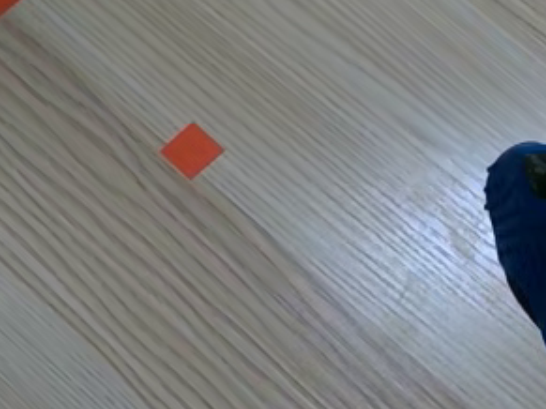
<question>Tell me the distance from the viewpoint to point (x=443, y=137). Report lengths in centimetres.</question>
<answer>~33.4 centimetres</answer>
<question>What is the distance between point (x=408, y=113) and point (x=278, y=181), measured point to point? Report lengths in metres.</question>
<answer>~0.070 metres</answer>
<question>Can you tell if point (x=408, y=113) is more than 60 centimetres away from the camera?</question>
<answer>Nope</answer>
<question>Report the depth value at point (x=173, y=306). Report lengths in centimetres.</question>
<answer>~29.9 centimetres</answer>
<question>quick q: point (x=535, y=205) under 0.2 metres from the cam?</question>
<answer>Yep</answer>
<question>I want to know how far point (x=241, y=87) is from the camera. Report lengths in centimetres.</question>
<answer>~33.1 centimetres</answer>
